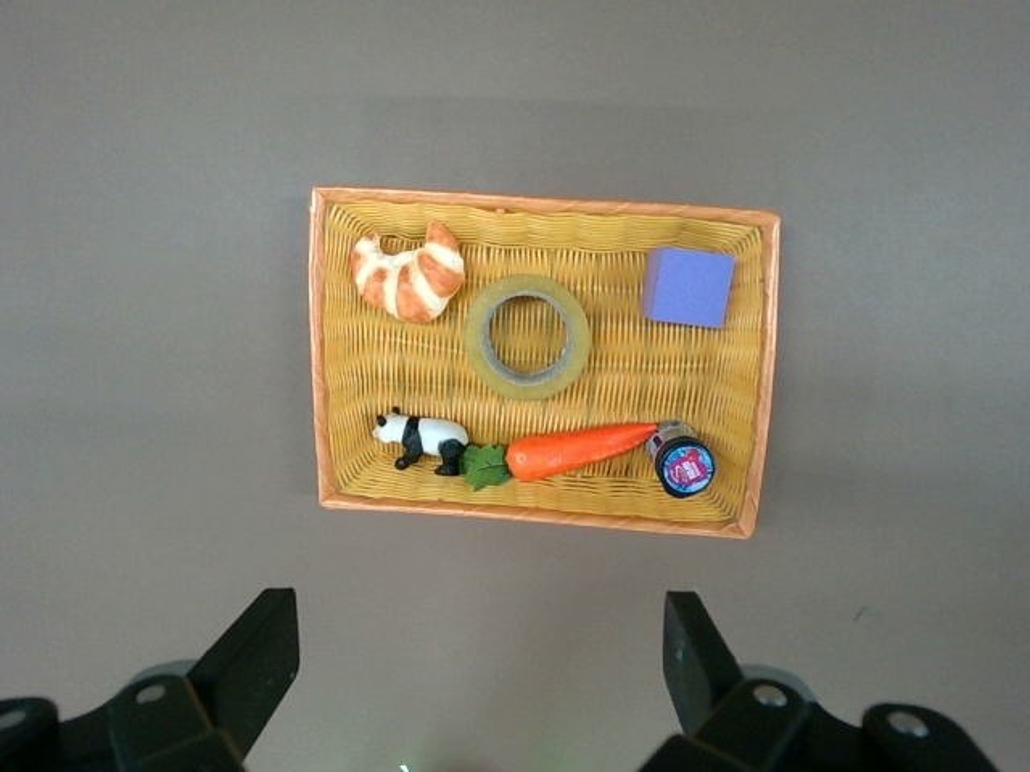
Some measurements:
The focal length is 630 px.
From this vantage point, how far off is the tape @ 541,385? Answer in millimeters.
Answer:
575 mm
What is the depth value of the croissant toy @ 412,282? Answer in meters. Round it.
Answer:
0.54 m
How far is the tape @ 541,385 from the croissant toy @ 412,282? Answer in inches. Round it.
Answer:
6 in
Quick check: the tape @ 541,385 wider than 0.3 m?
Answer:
no
